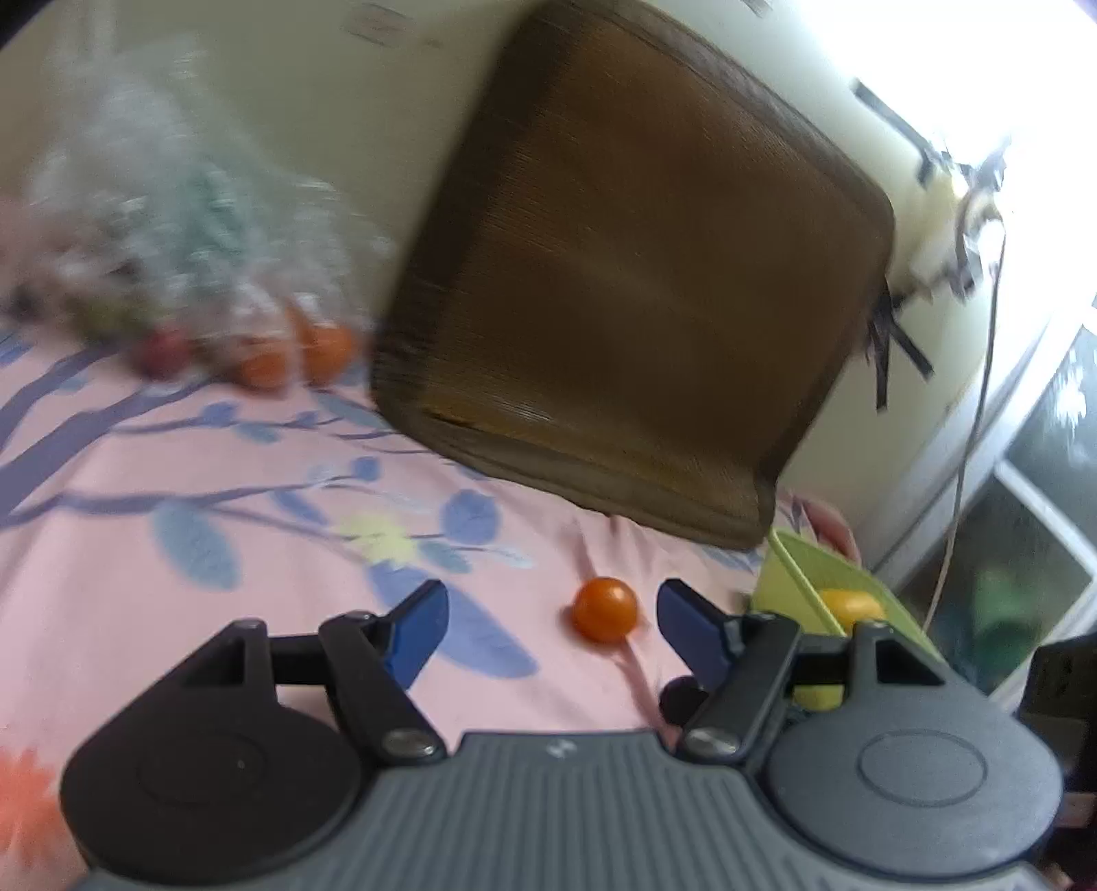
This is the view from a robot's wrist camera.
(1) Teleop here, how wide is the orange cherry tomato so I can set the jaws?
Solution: About 3.1 cm.
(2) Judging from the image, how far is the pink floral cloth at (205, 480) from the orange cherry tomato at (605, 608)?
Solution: Roughly 17.4 cm in a straight line.
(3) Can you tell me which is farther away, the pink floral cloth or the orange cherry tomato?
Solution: I'd go with the orange cherry tomato.
